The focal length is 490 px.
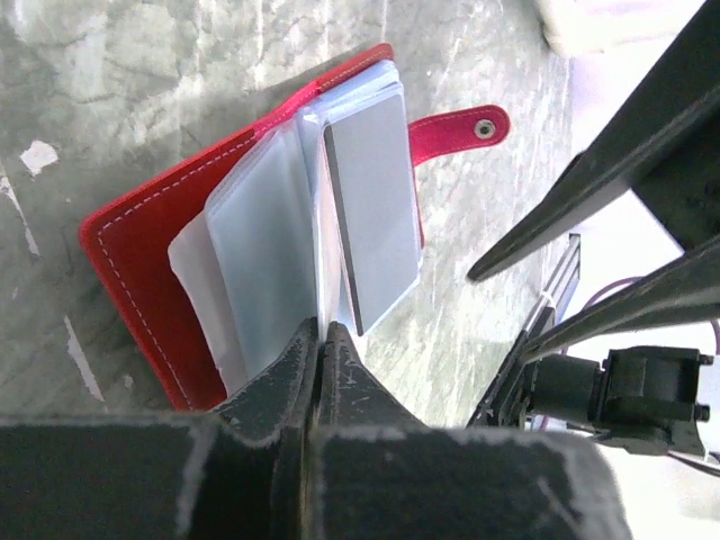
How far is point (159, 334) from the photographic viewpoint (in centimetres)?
12.7

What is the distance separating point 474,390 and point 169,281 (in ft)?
0.976

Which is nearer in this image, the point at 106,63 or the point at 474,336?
the point at 106,63

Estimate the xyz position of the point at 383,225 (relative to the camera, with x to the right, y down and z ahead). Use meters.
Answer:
(0.009, -0.018, 0.197)

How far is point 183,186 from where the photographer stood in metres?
0.129

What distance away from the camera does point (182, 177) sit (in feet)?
0.423

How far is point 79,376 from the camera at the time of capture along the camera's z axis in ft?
0.385

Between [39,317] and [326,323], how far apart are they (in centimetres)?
6.9

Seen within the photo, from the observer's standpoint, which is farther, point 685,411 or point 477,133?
point 685,411

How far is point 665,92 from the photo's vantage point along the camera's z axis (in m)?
0.133

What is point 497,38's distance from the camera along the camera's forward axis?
339 mm

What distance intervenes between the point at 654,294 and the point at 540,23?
0.366 meters

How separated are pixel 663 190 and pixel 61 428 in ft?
0.623

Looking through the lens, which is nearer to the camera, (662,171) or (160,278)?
(160,278)

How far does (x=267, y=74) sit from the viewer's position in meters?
0.160

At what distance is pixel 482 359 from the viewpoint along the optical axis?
0.385m

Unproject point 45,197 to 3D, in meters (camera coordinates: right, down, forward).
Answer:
(-0.071, -0.016, 0.107)
